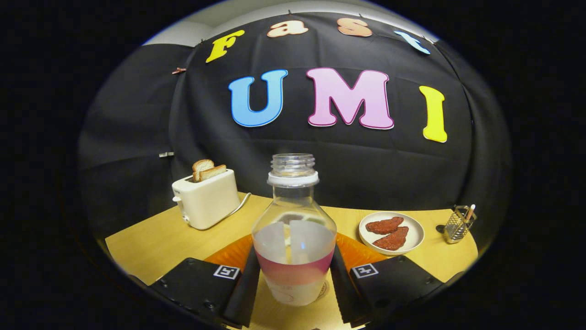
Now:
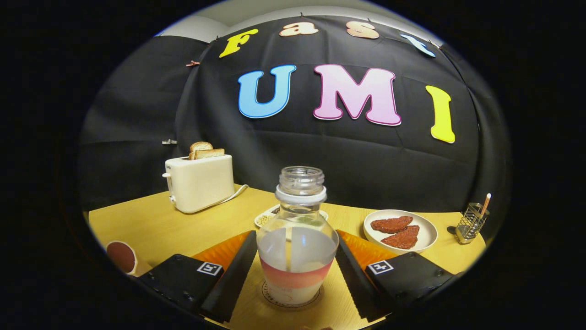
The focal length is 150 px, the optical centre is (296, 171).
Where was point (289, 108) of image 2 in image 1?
[283, 116]
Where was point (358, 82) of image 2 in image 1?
[351, 86]
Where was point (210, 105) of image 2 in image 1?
[203, 113]
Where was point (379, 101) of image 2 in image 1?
[373, 105]
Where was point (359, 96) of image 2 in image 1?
[352, 100]
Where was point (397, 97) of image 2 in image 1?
[390, 100]
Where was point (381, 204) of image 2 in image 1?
[375, 204]
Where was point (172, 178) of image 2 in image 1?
[182, 201]
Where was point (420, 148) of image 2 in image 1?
[413, 149]
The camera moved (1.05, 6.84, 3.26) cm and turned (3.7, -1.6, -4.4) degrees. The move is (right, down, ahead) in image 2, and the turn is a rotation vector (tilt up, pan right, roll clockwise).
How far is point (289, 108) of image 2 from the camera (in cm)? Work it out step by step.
Match in image 1: (283, 116)
Lens distortion: too large to triangulate
Depth ~ 56.0 cm
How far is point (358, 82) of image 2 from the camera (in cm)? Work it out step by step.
Match in image 1: (351, 86)
Lens distortion: too large to triangulate
Depth ~ 44.9 cm
